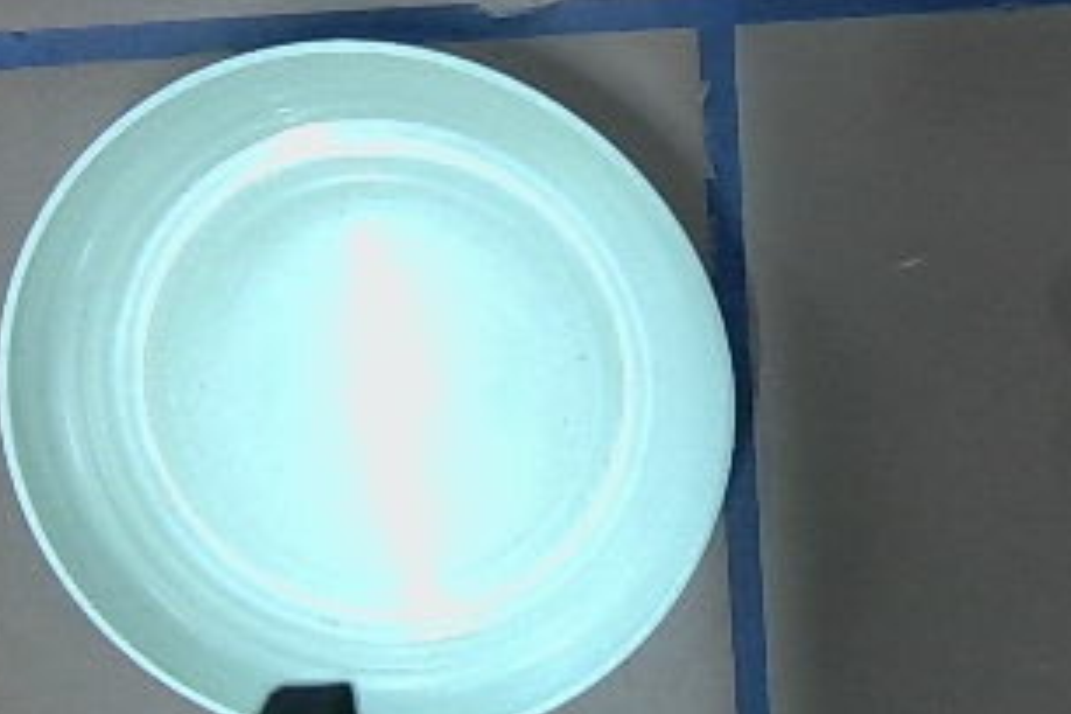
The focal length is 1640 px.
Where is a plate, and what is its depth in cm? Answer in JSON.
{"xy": [365, 383], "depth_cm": 45.8}
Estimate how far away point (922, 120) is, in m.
0.449
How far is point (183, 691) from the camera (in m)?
0.457
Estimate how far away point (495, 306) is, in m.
0.452
